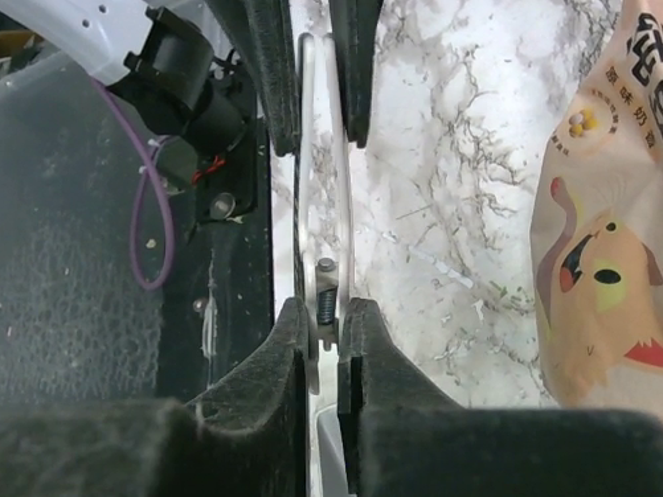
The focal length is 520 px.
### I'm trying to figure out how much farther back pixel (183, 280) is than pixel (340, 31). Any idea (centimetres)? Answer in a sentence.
The offset in depth of pixel (183, 280) relative to pixel (340, 31) is 38.1 centimetres.

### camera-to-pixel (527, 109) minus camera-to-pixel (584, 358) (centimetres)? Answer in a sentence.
Along the depth axis, pixel (527, 109) lies beyond pixel (584, 358) by 16.9 centimetres.

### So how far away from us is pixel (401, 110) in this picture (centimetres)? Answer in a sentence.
Pixel (401, 110) sits 47.3 centimetres from the camera.

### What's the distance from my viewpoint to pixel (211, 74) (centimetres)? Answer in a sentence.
The estimated depth of pixel (211, 74) from the camera is 60.6 centimetres.

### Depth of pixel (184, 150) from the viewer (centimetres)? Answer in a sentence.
The camera sees pixel (184, 150) at a depth of 58.8 centimetres.

